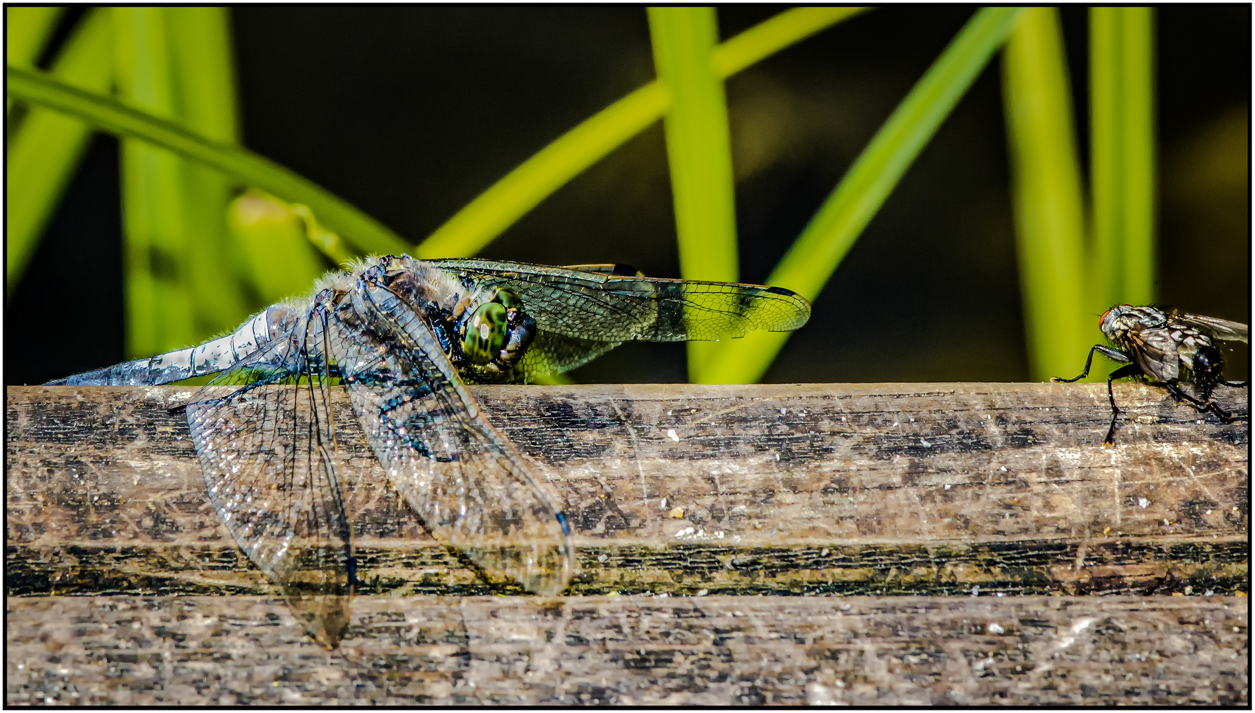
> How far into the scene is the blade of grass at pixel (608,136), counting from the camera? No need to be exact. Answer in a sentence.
The estimated depth of the blade of grass at pixel (608,136) from the camera is 0.11 m.
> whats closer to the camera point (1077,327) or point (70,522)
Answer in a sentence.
Comparing how far point (1077,327) and point (70,522) are from the camera, the nearer is point (70,522).
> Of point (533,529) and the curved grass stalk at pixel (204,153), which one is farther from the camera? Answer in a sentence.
Between the curved grass stalk at pixel (204,153) and point (533,529), the greater distance from the camera belongs to the curved grass stalk at pixel (204,153).
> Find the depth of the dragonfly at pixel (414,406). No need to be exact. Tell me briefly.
The depth of the dragonfly at pixel (414,406) is 0.07 m.
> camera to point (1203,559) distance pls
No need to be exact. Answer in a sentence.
From where the picture was taken, point (1203,559) is about 0.06 m away.
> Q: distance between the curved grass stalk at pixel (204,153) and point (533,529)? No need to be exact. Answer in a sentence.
The real-world distance between the curved grass stalk at pixel (204,153) and point (533,529) is approximately 0.06 m.
